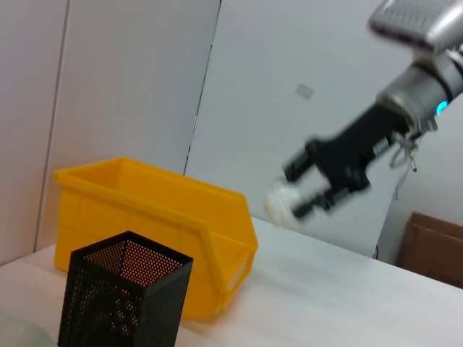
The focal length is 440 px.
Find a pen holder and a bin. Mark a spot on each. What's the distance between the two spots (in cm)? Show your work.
Pen holder: pixel (123, 296), depth ≈ 31.8 cm
Bin: pixel (152, 216), depth ≈ 45.4 cm
Offset across the image ≈ 4.5 cm
Depth offset = 45.4 - 31.8 = 13.6 cm
Distance = √(offset across the image² + depth offset²) = √(4.5² + 13.6²) = 14.3 cm
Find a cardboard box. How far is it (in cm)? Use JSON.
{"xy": [437, 249], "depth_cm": 245.5}
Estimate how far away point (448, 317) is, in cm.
63.6
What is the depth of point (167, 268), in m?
0.384
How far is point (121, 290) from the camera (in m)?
0.319
